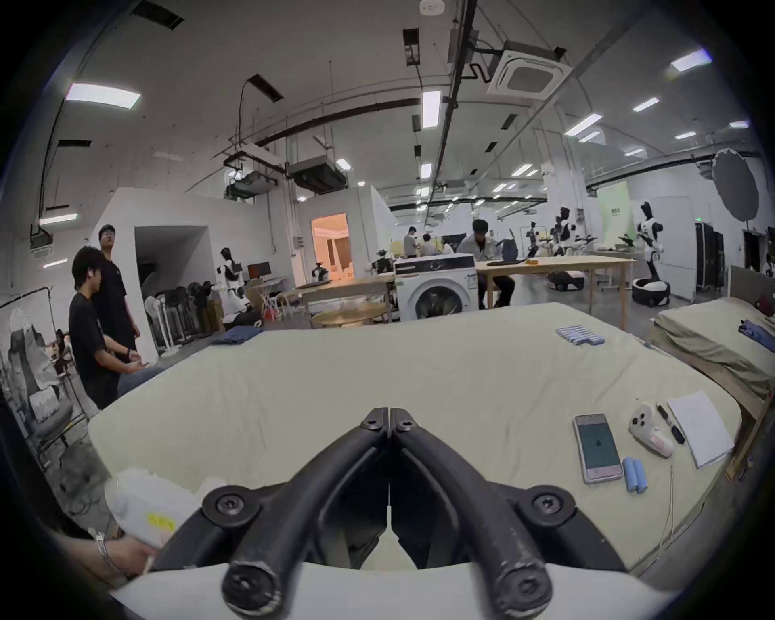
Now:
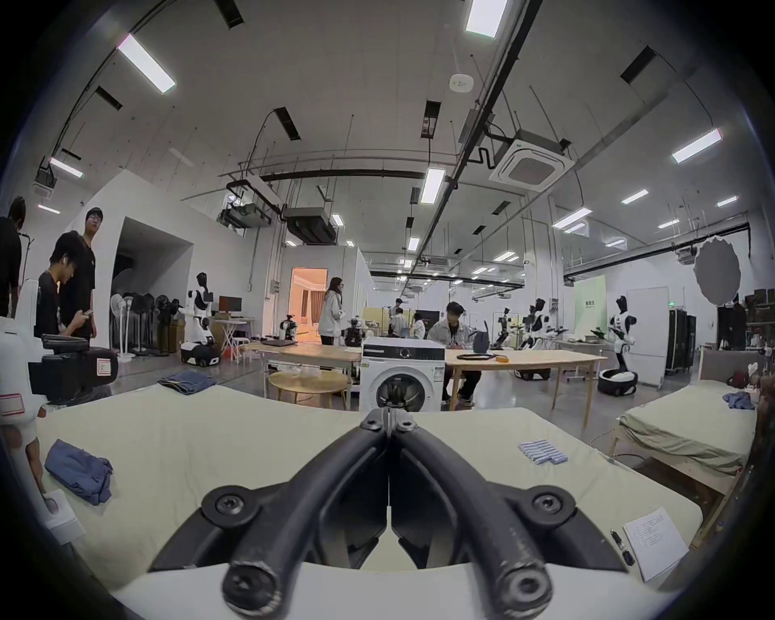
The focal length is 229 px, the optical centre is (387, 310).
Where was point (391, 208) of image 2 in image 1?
[395, 140]
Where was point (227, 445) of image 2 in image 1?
[283, 369]
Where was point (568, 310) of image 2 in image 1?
[595, 221]
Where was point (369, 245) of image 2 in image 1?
[381, 181]
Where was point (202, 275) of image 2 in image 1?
[226, 250]
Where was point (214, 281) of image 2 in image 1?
[238, 254]
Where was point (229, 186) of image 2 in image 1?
[226, 163]
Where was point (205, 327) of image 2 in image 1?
[241, 296]
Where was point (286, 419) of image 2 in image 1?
[334, 339]
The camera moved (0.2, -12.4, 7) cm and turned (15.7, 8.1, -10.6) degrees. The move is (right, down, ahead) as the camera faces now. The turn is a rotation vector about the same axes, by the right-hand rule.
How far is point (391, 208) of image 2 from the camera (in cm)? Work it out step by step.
Match in image 1: (395, 140)
Lens distortion: too large to triangulate
Depth by eye ≈ 829.6 cm
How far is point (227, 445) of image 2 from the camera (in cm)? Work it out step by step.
Match in image 1: (283, 369)
Lens distortion: too large to triangulate
Depth by eye ≈ 55.1 cm
